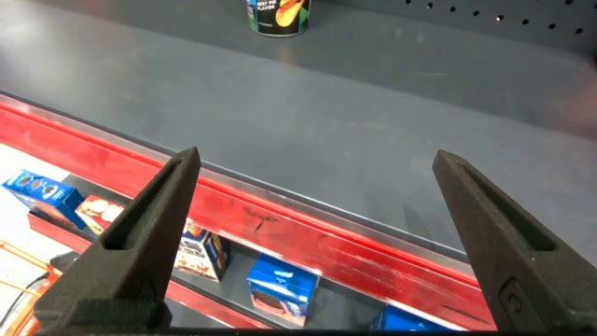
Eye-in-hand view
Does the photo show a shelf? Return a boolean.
true
